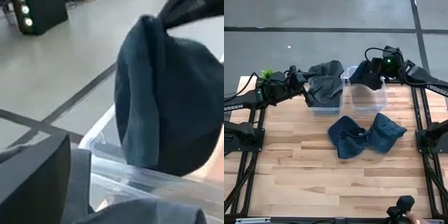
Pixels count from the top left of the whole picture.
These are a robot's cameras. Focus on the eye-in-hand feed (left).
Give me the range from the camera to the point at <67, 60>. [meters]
2.987
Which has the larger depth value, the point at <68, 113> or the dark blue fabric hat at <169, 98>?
point at <68, 113>
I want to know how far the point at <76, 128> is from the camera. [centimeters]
220.7
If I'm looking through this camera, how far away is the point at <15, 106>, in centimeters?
251.8
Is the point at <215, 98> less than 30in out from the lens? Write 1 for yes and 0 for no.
1
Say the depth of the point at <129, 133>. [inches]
14.2
